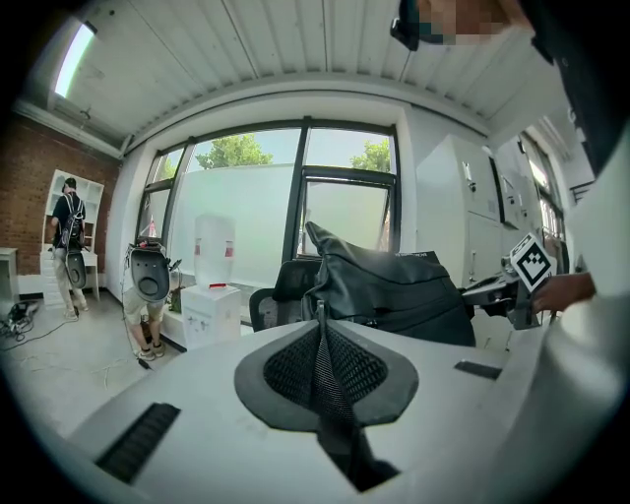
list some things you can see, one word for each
window, people, chair, ceiling, trees
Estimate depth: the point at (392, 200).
roughly 1.17 m
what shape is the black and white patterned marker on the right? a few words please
a square, tilted
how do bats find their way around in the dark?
most bats make high-pitched sounds and listen for the echoes.
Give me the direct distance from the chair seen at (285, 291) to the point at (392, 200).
roughly 1.15 m
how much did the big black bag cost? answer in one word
unknown
